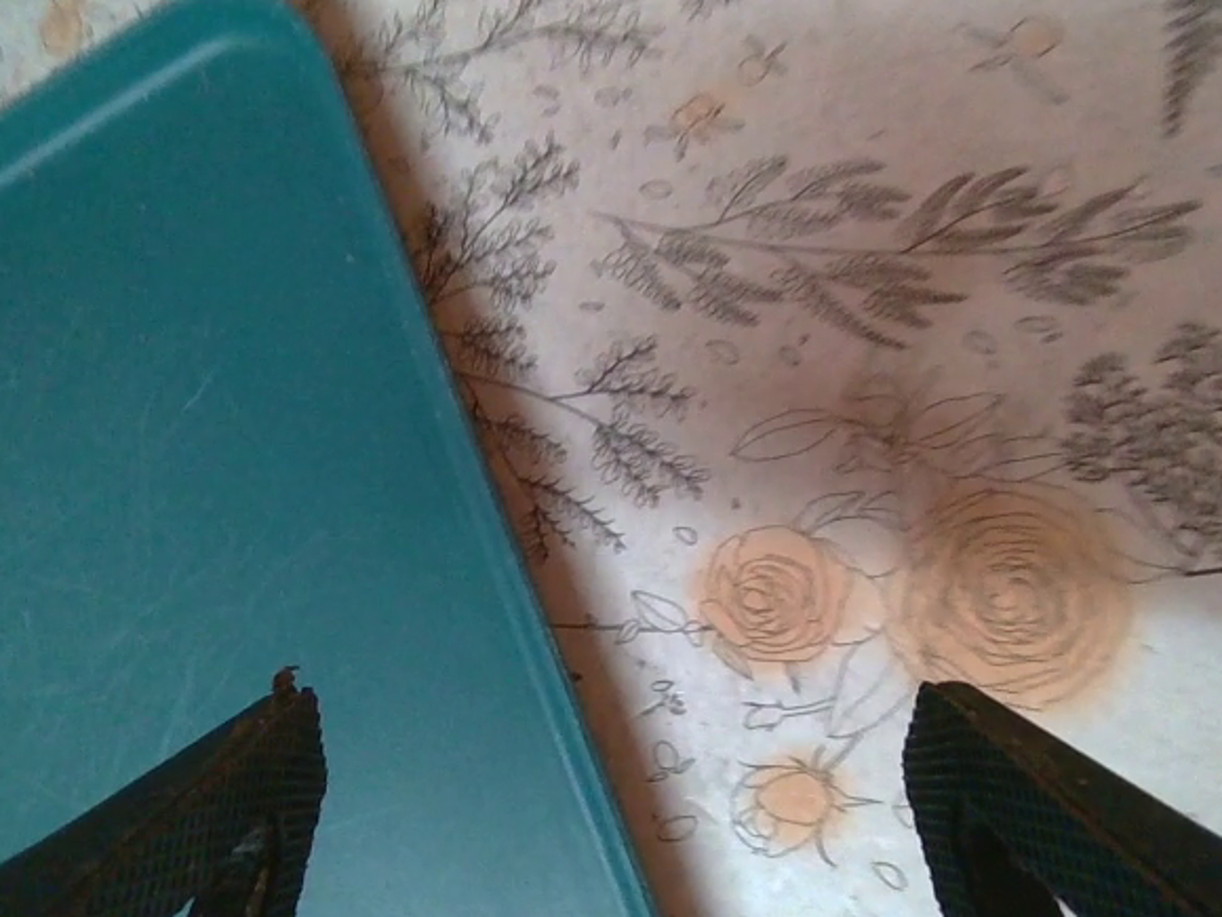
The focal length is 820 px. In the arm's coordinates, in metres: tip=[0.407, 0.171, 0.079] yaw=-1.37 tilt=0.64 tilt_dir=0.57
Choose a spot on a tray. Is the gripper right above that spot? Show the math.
Tray: at (156, 407)
Spot straight below the gripper: (703, 660)
Offset right in the image ≈ -0.125 m
Offset up in the image ≈ 0.057 m
Image right, in the arm's axes = (cos(yaw), sin(yaw)) = (cos(-1.37), sin(-1.37)) = (0.199, -0.980)
Image up, in the arm's axes = (-sin(yaw), cos(yaw)) = (0.980, 0.199)
Move = offset right * image right + offset up * image up = -0.125 * (0.199, -0.980) + 0.057 * (0.980, 0.199) = (0.031, 0.134) m
Target = tip + move = (0.407, 0.171) + (0.031, 0.134) = (0.438, 0.305) m
Length of the move = sqrt(0.031^2 + 0.134^2) = 0.138 m
Lined up (within 0.02 m)? 0.138 >= 0.02, so no
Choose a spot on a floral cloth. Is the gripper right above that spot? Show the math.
Floral cloth: at (934, 258)
Spot straight below the gripper: (703, 660)
Offset right in the image ≈ 0.047 m
Offset up in the image ≈ 0.075 m
Image right, in the arm's axes = (cos(yaw), sin(yaw)) = (cos(-1.37), sin(-1.37)) = (0.199, -0.980)
Image up, in the arm's axes = (-sin(yaw), cos(yaw)) = (0.980, 0.199)
Move = offset right * image right + offset up * image up = 0.047 * (0.199, -0.980) + 0.075 * (0.980, 0.199) = (0.083, -0.031) m
Target = tip + move = (0.407, 0.171) + (0.083, -0.031) = (0.490, 0.140) m
Length of the move = sqrt(0.083^2 + (-0.031)^2) = 0.089 m
Lined up (within 0.02 m)? 0.089 >= 0.02, so no
